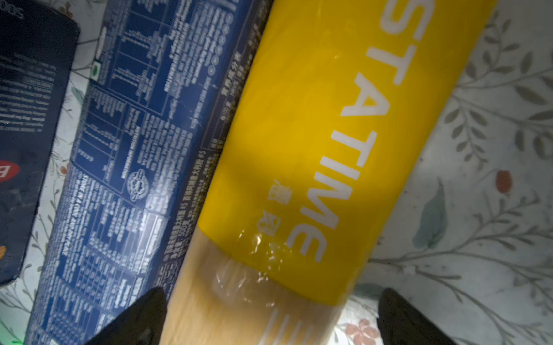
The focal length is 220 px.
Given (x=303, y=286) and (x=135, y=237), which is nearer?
(x=303, y=286)

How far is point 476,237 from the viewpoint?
0.10 meters

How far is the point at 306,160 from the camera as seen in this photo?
0.08 metres

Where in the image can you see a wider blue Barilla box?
(7, 121)

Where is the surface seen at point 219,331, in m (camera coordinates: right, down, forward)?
(-0.023, 0.059, 0.086)

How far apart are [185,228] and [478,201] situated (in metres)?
0.14

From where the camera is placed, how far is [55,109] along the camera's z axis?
144mm

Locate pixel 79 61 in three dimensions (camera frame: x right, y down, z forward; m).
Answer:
(-0.132, -0.069, 0.146)

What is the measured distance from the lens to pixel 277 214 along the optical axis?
82 mm

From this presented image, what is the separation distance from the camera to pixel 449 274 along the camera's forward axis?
0.337 ft

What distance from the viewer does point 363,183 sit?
0.254ft

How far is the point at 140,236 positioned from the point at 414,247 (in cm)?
13.1

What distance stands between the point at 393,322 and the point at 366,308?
0.03 m

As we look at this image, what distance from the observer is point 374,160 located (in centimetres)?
7.7

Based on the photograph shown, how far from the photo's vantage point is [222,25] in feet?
0.29

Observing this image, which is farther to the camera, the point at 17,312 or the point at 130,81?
the point at 17,312

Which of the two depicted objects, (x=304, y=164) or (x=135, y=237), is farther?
(x=135, y=237)

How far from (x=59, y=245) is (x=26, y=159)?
68 millimetres
